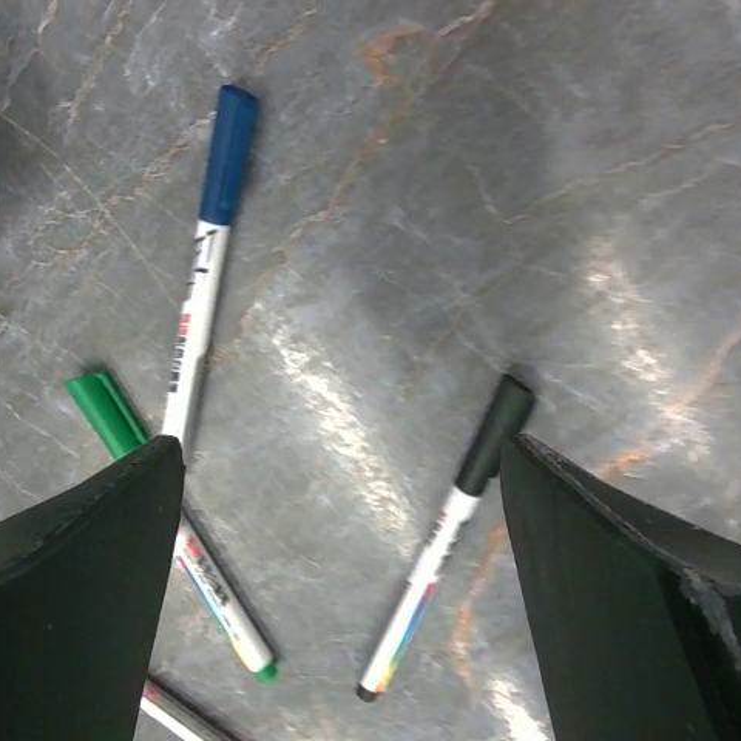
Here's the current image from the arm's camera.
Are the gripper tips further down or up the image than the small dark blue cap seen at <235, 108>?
down
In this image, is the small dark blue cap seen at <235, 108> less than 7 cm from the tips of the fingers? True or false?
false
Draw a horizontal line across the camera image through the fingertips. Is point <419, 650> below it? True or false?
true
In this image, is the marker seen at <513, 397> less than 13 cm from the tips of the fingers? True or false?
true
